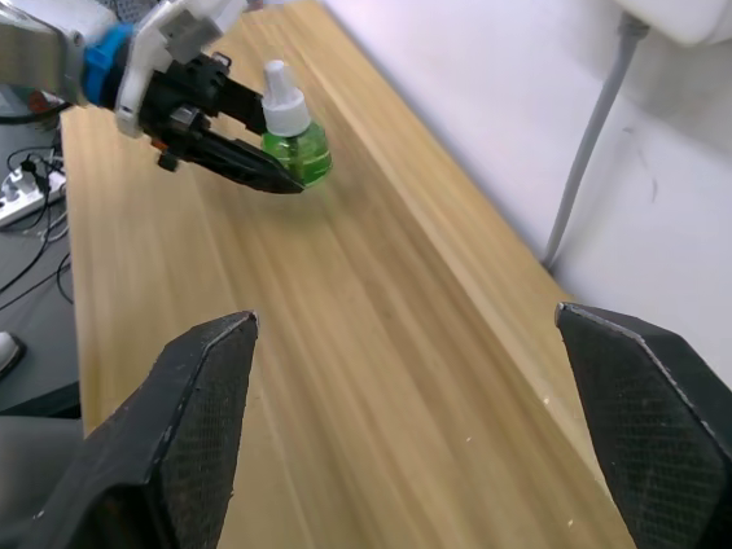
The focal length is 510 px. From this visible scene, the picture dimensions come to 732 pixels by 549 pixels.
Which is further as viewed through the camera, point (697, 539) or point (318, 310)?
point (318, 310)

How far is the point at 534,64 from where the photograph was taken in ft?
0.89

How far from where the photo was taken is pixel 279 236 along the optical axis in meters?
0.36

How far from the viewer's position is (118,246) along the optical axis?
36.8 cm

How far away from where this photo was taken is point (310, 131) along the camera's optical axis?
0.34 meters

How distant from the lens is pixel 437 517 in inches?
9.67

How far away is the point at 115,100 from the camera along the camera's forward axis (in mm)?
298

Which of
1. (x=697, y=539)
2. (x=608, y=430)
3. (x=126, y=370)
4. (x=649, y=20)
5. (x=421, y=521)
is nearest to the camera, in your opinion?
(x=697, y=539)

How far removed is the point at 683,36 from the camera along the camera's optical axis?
154 millimetres

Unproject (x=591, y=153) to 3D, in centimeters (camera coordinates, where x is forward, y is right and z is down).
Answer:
(25.5, 11.5, -6.1)

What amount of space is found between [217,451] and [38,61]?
304 mm

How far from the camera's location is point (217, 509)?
7.6 cm

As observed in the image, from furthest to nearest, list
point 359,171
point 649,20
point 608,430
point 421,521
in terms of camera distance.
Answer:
point 359,171, point 421,521, point 649,20, point 608,430

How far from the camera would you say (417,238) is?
0.35 metres

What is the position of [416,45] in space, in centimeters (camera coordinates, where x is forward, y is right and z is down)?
(40.0, 4.0, -18.1)

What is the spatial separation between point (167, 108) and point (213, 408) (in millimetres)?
274

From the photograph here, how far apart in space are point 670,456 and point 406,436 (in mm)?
212

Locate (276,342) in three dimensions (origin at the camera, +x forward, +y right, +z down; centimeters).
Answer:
(31.0, -5.4, 4.2)

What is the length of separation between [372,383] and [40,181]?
1341 mm

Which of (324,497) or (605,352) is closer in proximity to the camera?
(605,352)

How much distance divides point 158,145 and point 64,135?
0.648 feet

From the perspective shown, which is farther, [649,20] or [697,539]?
[649,20]

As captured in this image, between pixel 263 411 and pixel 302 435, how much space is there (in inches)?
1.07
